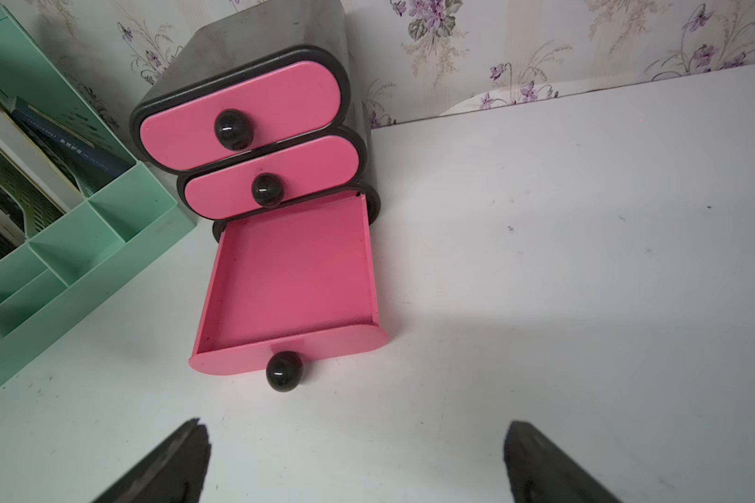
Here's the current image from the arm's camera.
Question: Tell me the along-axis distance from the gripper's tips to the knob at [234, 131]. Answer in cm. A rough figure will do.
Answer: 20

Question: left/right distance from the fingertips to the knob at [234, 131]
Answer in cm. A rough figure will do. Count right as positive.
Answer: -9

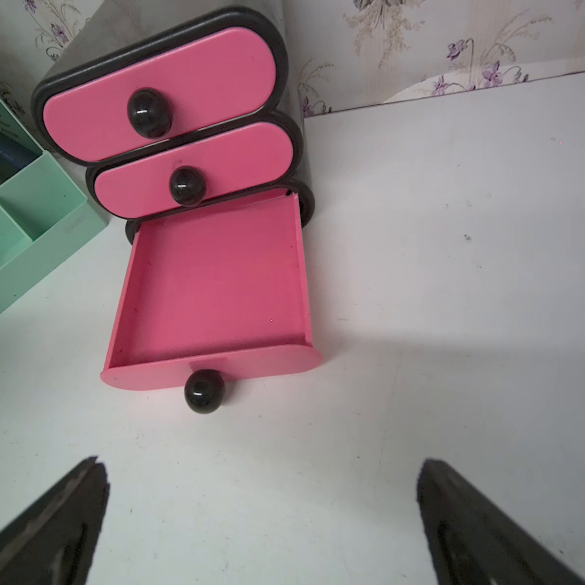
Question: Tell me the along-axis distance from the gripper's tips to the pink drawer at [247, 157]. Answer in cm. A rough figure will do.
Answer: 22

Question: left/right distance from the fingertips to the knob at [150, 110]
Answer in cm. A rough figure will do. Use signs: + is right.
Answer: -7

